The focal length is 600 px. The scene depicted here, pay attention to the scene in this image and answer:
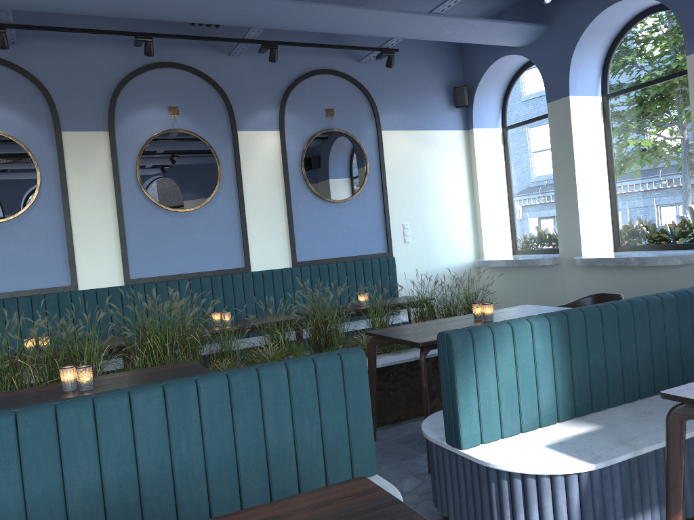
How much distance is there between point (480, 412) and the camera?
2.58 metres

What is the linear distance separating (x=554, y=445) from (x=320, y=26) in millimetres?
4362

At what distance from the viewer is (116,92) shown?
19.5 feet

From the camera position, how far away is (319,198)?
6.90 meters

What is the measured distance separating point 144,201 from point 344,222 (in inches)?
88.4

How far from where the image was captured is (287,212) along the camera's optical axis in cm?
670

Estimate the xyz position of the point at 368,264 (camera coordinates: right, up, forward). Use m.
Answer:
(0.25, -0.05, 7.07)

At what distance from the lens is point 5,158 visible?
553 centimetres

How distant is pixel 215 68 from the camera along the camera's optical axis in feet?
21.0

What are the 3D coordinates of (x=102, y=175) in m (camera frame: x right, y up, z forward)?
(-2.40, 0.83, 5.90)

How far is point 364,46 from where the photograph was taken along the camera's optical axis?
718 centimetres

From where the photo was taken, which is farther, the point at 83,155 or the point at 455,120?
the point at 455,120

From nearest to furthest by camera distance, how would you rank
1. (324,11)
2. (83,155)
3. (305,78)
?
(324,11)
(83,155)
(305,78)

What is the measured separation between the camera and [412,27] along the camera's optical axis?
5.84 metres

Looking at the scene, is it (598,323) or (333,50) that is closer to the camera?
(598,323)

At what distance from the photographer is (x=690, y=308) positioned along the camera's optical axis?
318 centimetres

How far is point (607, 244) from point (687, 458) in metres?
4.30

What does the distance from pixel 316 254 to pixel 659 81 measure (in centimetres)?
391

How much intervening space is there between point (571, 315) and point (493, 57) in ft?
17.2

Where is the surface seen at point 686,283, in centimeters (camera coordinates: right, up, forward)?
(299, -21, 529)

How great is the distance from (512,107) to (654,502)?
6.14 metres

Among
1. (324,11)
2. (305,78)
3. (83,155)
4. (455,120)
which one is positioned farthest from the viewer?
(455,120)

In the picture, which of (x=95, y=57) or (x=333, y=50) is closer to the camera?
(x=95, y=57)
